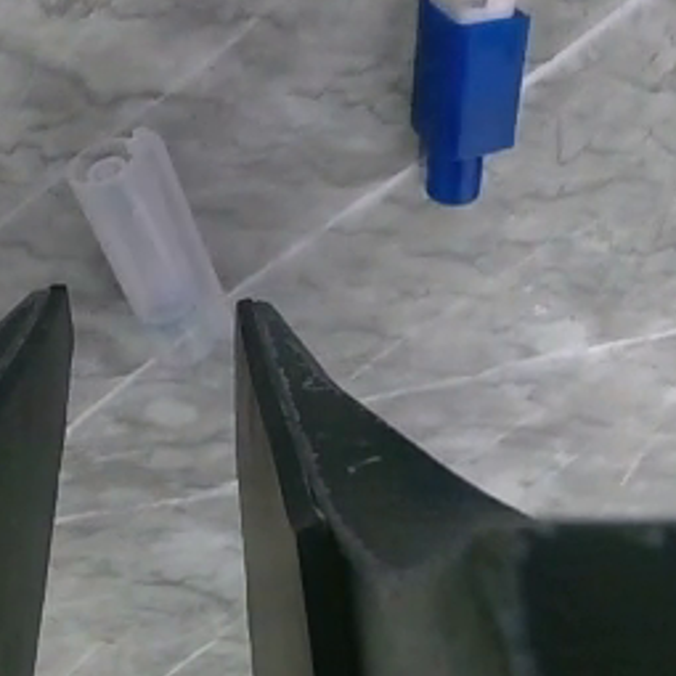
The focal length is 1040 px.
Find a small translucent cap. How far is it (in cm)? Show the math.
Location: (123, 181)
Opposite edges: (111, 269), (195, 229)
Apparent size = √((195 − 111)² + (269 − 229)²) = 93 px
Real size ≈ 1.5 cm
Distance = focal length × real size ÷ apparent size = 1040 × 1.5 ÷ 93 = 16.8 cm
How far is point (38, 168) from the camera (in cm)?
15.5
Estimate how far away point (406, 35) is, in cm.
16.0
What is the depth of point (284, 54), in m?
0.156
